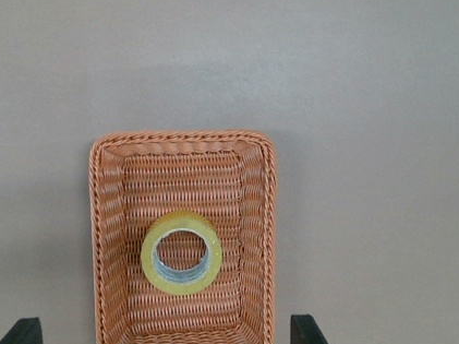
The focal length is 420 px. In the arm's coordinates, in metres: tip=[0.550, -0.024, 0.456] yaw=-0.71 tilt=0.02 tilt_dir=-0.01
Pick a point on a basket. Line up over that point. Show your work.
Basket: at (109, 233)
Spot straight below the gripper: (179, 178)
Gap right in the picture ≈ -0.097 m
Gap up in the picture ≈ -0.069 m
Picture right, in the arm's axes = (cos(yaw), sin(yaw)) = (cos(-0.71), sin(-0.71)) = (0.758, -0.652)
Picture up, in the arm's axes = (-sin(yaw), cos(yaw)) = (0.652, 0.758)
Move = gap right * picture right + gap up * picture up = -0.097 * (0.758, -0.652) + (-0.069) * (0.652, 0.758) = (-0.119, 0.011) m
Target = tip + move = (0.550, -0.024) + (-0.119, 0.011) = (0.431, -0.013) m
Length of the move = sqrt((-0.119)^2 + 0.011^2) = 0.120 m
Lined up before the move (within 0.02 m)? 0.120 >= 0.02, so no
